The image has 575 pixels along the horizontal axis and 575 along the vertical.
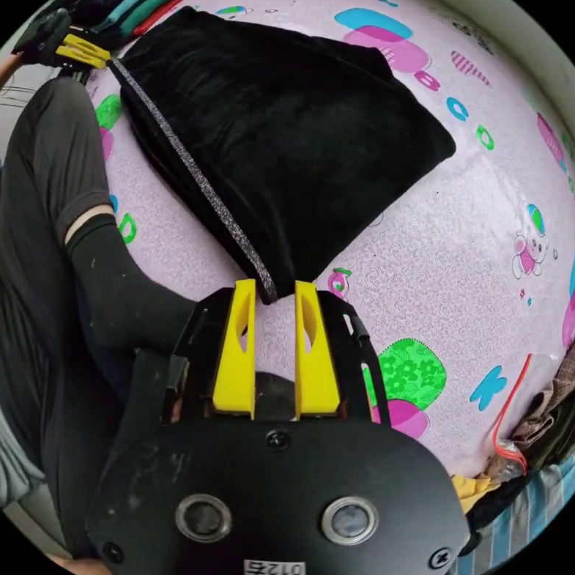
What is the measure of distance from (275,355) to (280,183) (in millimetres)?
198

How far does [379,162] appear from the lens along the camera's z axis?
18.0 cm

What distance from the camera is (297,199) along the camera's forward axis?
0.20 metres

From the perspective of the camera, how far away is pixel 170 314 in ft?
0.60

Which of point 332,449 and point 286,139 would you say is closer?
point 332,449

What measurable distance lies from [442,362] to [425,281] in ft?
0.41

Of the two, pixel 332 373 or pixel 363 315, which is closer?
pixel 332 373

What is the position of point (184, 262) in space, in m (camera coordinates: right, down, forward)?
(-0.133, -0.031, 0.242)

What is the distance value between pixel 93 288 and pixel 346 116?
1.150ft

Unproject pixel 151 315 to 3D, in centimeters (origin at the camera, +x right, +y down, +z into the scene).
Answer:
(-13.7, 2.9, 17.9)

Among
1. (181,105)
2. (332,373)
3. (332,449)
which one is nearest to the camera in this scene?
(332,449)

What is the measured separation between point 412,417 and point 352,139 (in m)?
0.38

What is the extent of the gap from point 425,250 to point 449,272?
46mm

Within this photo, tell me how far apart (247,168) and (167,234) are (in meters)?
0.14

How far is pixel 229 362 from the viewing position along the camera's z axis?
7.2 cm

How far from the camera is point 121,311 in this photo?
0.18m

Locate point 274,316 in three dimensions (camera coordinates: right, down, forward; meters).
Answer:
(-0.015, 0.034, 0.240)

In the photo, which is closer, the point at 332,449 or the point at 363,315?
the point at 332,449

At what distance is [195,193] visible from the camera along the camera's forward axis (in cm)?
19.9

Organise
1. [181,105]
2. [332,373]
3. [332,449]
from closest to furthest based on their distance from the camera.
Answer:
[332,449], [332,373], [181,105]

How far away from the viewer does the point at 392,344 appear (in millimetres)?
233

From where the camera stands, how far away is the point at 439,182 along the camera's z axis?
0.644 ft

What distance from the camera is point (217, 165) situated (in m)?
0.19
